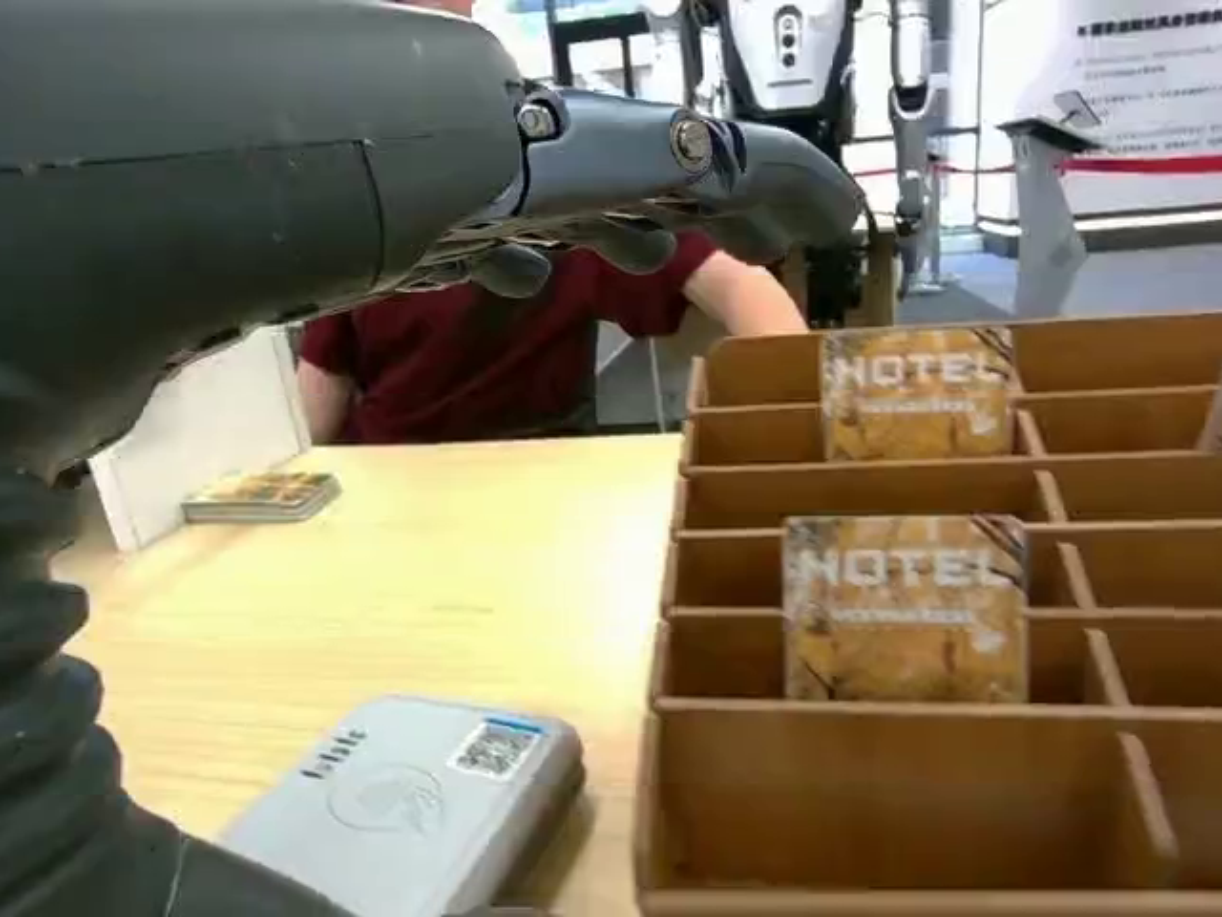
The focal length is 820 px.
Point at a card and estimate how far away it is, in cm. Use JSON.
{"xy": [905, 591], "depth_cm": 19.1}
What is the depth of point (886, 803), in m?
0.181
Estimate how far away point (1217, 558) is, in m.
0.193
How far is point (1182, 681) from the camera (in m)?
0.183
